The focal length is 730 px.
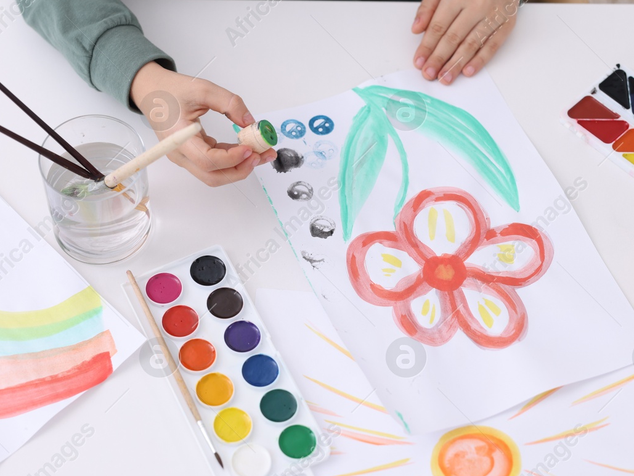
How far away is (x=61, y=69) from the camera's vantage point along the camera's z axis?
2.89 feet

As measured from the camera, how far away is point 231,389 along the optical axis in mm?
686

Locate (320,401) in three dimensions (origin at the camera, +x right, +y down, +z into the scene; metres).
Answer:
(0.00, 0.15, 0.69)

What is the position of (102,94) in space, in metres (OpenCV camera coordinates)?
(-0.26, -0.17, 0.87)

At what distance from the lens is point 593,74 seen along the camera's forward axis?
0.90m

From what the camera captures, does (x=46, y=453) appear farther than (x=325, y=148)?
No

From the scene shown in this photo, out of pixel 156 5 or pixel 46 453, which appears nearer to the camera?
pixel 46 453

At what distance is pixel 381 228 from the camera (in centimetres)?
78

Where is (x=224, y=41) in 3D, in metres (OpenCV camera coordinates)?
(-0.11, -0.24, 0.90)

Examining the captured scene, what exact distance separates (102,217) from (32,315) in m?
0.12

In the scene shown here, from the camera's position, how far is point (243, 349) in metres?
0.71

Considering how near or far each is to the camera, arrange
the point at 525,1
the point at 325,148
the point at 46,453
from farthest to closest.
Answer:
1. the point at 525,1
2. the point at 325,148
3. the point at 46,453

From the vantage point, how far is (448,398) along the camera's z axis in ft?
2.27

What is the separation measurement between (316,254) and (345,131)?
165mm

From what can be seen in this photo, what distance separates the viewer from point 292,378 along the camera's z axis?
694mm

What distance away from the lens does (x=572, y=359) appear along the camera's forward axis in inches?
28.1

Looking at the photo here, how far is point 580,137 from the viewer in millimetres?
858

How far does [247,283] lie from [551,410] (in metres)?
0.31

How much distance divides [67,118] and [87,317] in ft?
0.86

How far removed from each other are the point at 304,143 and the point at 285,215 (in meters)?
0.10

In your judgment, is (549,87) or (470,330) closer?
(470,330)

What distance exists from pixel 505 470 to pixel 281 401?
0.69ft

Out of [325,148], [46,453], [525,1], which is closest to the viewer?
[46,453]
